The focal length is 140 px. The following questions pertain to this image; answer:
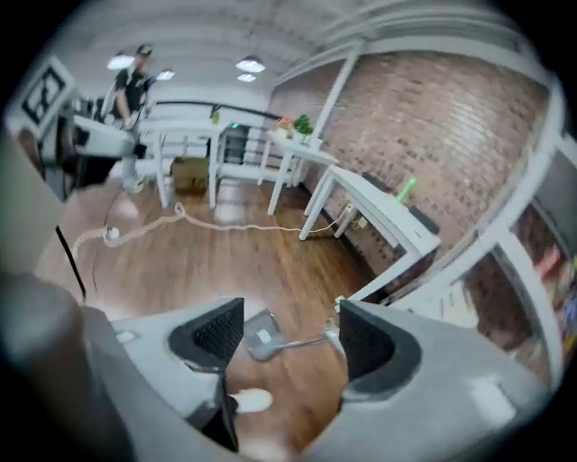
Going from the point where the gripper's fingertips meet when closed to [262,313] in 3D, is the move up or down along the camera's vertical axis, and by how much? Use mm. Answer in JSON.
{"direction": "down", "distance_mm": 450}

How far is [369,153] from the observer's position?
1.172 m

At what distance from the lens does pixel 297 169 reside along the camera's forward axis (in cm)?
208.7

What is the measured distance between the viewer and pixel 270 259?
107.9 centimetres

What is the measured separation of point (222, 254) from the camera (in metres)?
0.963

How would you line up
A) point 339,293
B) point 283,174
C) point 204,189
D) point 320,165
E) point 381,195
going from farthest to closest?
point 320,165 > point 204,189 > point 283,174 > point 339,293 > point 381,195

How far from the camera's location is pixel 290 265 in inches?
43.22

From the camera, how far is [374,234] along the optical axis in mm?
1193

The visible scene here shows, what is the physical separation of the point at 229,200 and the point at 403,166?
1747 mm

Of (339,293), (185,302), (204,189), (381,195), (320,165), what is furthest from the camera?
(320,165)

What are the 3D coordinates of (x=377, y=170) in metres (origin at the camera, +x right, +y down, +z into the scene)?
(0.833, -0.592, 1.120)

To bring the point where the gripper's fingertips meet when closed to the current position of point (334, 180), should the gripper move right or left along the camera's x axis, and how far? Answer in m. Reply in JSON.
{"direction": "right", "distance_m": 0.320}

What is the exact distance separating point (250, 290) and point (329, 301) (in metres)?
0.594

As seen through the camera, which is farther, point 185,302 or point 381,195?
point 381,195

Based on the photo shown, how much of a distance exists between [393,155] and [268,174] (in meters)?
1.736

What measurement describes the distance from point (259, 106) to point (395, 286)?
23.080 feet

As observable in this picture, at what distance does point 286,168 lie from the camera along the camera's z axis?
1.135 metres

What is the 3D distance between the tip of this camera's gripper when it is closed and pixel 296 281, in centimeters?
95.7

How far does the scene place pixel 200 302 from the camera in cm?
67.6

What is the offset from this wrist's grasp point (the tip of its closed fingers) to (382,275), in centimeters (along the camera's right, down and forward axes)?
(47.7, 16.9, 49.7)

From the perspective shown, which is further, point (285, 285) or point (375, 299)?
point (375, 299)

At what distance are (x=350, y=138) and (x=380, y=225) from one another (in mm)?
1308

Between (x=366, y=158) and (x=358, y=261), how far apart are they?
3.581 feet

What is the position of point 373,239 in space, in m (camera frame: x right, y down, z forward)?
(0.803, 0.071, 1.203)

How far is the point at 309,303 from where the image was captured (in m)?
0.902

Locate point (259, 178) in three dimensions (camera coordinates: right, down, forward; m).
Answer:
(-0.464, -0.790, 1.879)

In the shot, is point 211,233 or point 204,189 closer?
point 211,233
